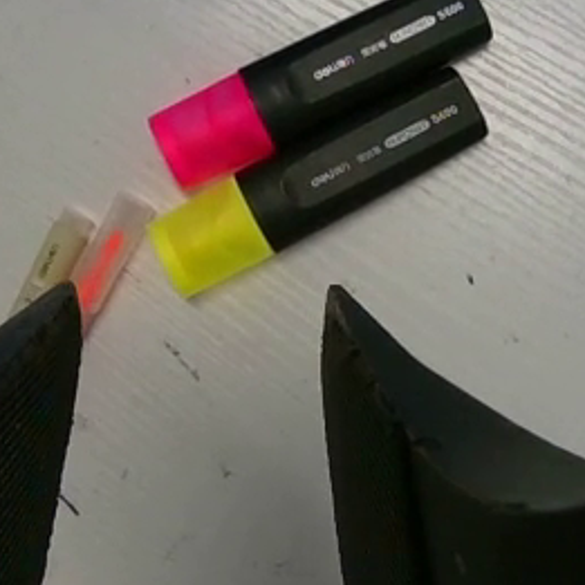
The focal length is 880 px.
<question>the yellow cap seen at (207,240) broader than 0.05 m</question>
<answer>No.</answer>
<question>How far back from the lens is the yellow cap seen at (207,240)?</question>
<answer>0.261 m.</answer>
